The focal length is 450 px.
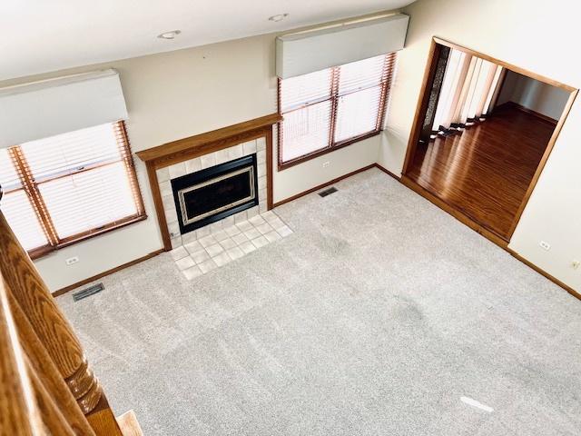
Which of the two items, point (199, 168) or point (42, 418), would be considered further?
point (199, 168)

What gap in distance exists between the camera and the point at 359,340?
181 inches

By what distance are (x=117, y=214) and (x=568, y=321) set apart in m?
5.08

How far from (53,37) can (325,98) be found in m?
3.66

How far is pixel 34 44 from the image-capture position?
115 inches

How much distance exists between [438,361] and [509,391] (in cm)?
67

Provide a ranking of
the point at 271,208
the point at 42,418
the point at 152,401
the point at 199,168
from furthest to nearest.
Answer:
the point at 271,208
the point at 199,168
the point at 152,401
the point at 42,418

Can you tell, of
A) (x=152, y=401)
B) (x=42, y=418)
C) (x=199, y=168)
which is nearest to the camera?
(x=42, y=418)

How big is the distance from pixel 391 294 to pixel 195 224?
2.55 metres

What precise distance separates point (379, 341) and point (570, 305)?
89.3 inches

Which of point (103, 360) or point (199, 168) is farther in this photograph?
point (199, 168)

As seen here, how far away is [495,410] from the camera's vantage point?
405 cm

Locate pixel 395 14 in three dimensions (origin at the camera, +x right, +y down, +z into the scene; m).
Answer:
(1.34, -2.59, 5.68)

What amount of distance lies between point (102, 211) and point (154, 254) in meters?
0.92

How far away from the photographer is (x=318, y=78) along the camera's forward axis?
5.67 metres

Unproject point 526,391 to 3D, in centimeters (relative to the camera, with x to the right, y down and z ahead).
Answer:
(223, 163, 420)

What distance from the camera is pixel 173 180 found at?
16.7 ft

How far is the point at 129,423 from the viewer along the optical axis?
2.02 meters

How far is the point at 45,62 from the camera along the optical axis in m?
3.49

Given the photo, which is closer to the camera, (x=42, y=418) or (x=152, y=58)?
(x=42, y=418)

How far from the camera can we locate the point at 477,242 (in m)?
5.79

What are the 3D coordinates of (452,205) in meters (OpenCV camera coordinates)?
(2.27, -0.17, 6.23)

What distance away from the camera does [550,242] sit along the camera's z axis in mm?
5148
